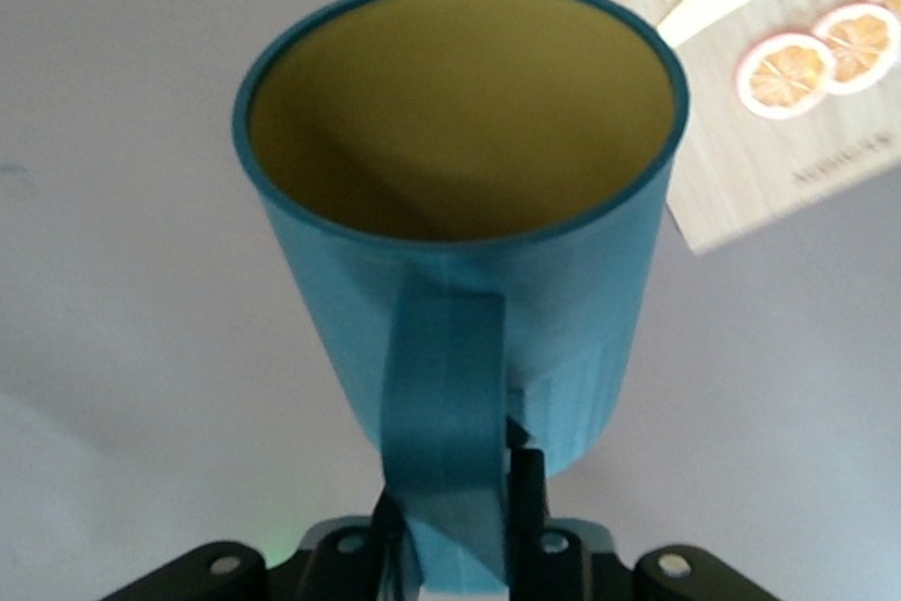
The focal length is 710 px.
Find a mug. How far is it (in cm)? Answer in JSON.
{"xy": [456, 140], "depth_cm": 17.2}
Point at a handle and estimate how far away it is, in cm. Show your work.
Position in the image: (444, 396)
Edge pixels: (379, 438), (504, 438)
Apparent size = 504 − 379 = 125 px
True size ≈ 1.8 cm
Depth = focal length × true size ÷ apparent size = 710 × 1.8 ÷ 125 = 10.2 cm
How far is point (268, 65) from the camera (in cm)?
13.1
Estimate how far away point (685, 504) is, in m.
0.767
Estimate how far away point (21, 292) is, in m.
0.504
